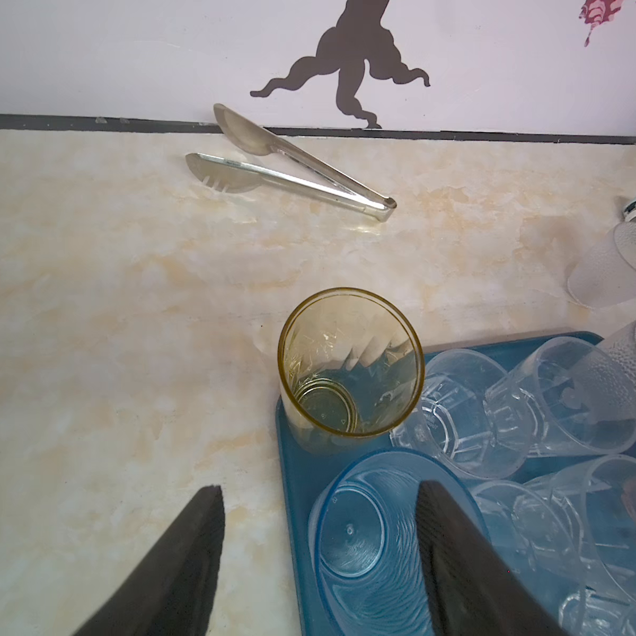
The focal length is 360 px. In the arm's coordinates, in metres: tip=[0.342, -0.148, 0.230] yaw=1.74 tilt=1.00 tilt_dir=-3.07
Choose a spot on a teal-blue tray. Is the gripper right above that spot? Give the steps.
Teal-blue tray: at (288, 478)
Spot straight below the gripper: (274, 519)
Error right in the image ≈ 0.010 m
Error up in the image ≈ 0.027 m
Image right, in the arm's axes = (cos(yaw), sin(yaw)) = (cos(1.74), sin(1.74)) = (-0.168, 0.986)
Image up, in the arm's axes = (-sin(yaw), cos(yaw)) = (-0.986, -0.168)
Move = error right * image right + error up * image up = 0.010 * (-0.168, 0.986) + 0.027 * (-0.986, -0.168) = (-0.028, 0.005) m
Goal = tip + move = (0.342, -0.148) + (-0.028, 0.005) = (0.314, -0.143) m
Distance to move = sqrt((-0.028)^2 + 0.005^2) = 0.028 m
Lined up (within 0.02 m)? 0.028 >= 0.02, so no
